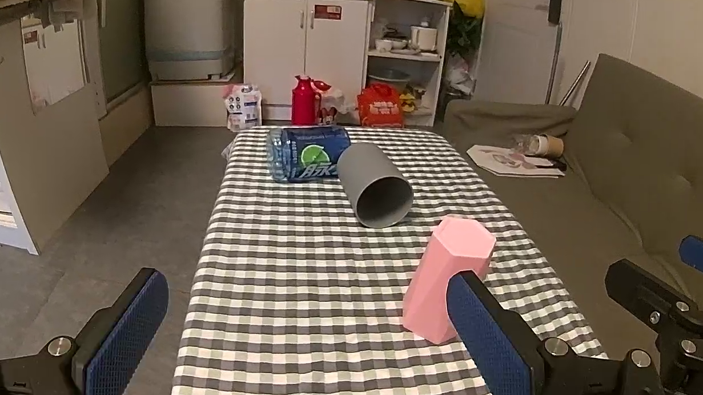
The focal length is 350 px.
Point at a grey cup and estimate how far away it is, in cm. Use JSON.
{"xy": [381, 196], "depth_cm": 44.3}
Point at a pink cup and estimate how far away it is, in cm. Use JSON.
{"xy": [460, 245], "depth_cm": 23.7}
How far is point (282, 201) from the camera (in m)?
0.448
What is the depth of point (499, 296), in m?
0.303
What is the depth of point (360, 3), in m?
1.778
